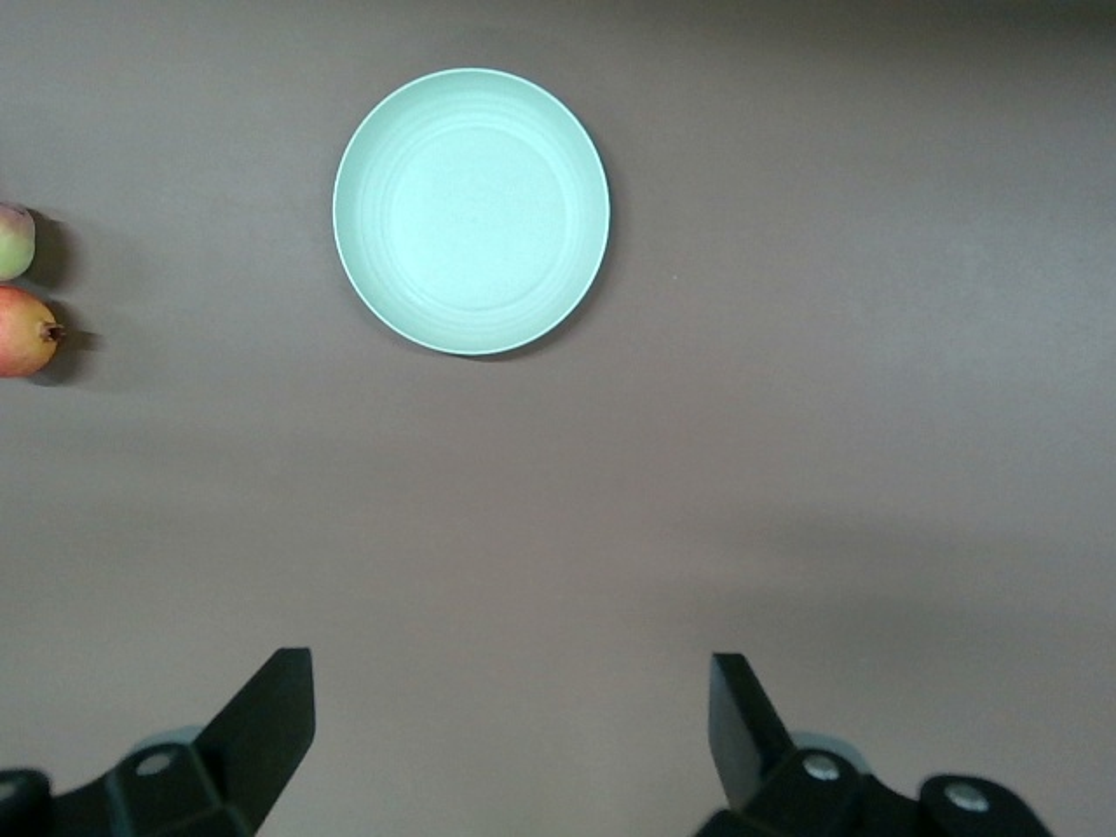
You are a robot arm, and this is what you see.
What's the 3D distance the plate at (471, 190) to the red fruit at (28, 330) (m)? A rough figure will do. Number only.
0.39
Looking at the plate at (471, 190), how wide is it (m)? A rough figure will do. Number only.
0.23
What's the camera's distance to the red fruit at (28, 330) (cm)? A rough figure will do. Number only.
56
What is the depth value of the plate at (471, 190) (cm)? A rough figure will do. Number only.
57
